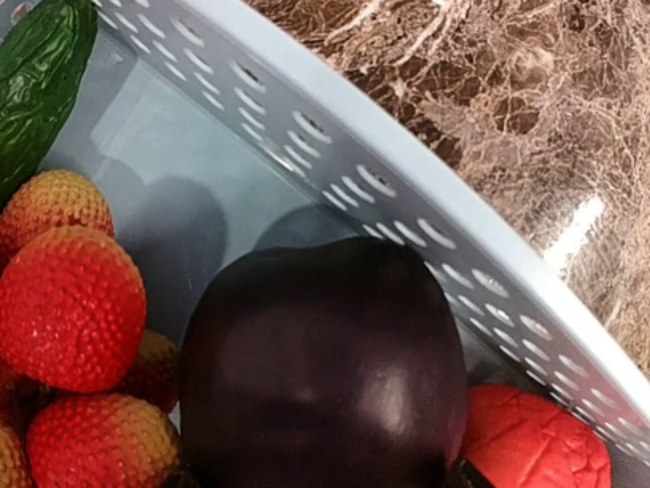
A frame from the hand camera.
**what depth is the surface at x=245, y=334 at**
88 millimeters

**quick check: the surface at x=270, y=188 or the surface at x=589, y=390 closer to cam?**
The surface at x=589, y=390

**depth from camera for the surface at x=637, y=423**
83 millimeters

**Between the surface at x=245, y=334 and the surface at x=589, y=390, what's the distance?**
81 millimeters

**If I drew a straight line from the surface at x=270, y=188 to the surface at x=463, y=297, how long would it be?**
69 millimeters

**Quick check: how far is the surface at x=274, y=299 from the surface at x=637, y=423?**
88 millimeters

